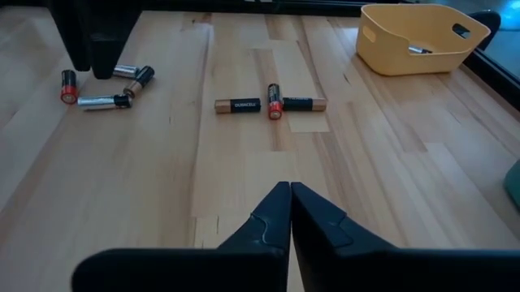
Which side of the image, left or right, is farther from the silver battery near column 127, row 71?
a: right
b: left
a
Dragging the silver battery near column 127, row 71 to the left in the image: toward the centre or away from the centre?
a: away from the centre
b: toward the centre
a
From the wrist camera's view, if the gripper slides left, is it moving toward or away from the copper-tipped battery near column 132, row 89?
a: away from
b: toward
b
